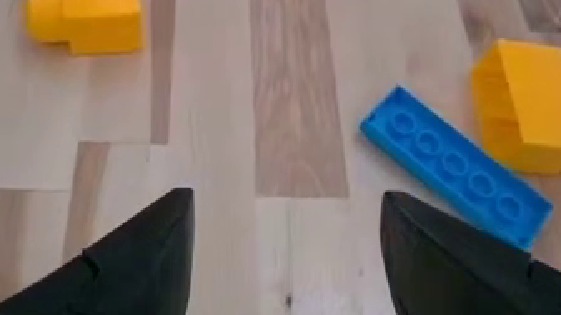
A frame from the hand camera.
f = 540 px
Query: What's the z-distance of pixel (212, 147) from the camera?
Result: Approximately 27.1 centimeters.
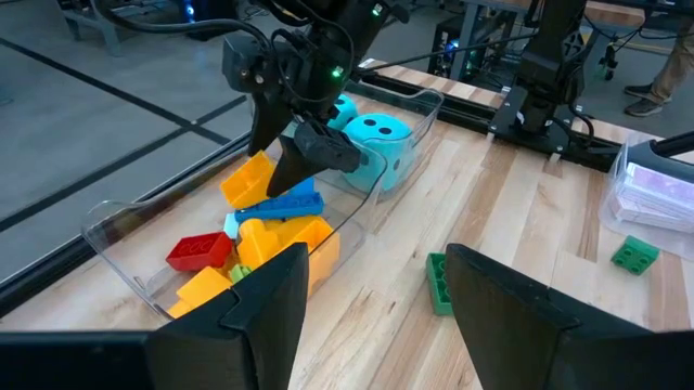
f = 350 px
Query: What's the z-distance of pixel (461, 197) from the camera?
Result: Approximately 50.0 centimeters.
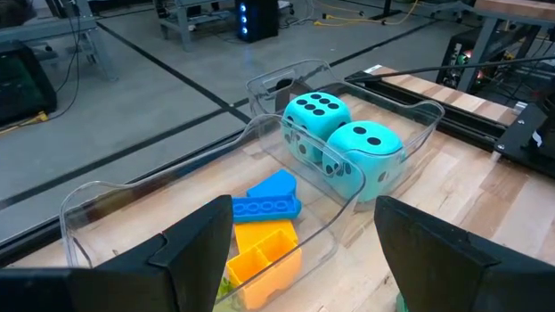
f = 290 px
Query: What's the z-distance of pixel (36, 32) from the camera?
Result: Approximately 228.4 centimeters.
